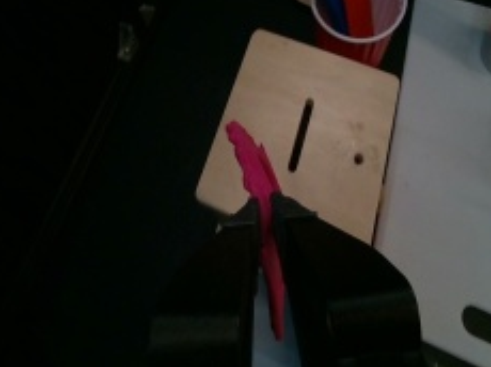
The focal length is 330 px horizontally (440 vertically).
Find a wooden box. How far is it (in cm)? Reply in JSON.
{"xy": [306, 141], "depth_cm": 30.6}
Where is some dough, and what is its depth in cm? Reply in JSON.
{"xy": [252, 184], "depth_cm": 14.5}
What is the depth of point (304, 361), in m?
0.106
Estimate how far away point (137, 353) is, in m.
0.365
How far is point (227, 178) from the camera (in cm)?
30.2
